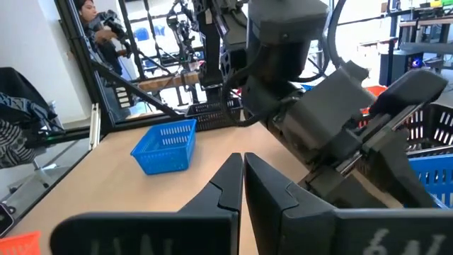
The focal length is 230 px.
- the blue basket at (163, 151) offset from gripper (L/R): Left: 13.3 cm
- the blue basket at (163, 151) axial distance ahead of gripper: 30.4 cm
